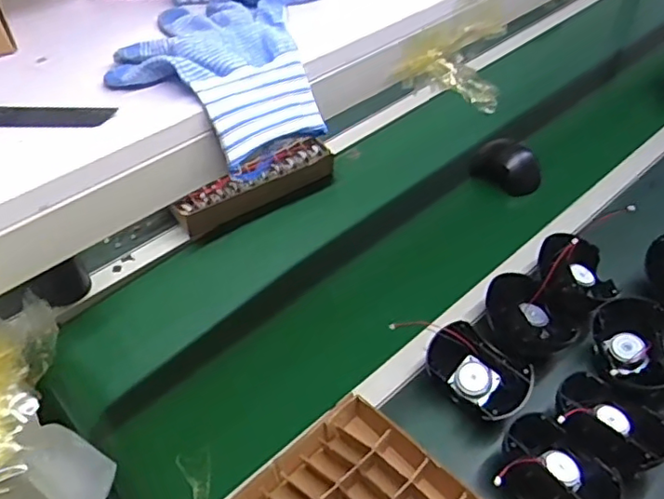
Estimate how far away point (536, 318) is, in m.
0.783
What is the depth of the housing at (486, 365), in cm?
75.7
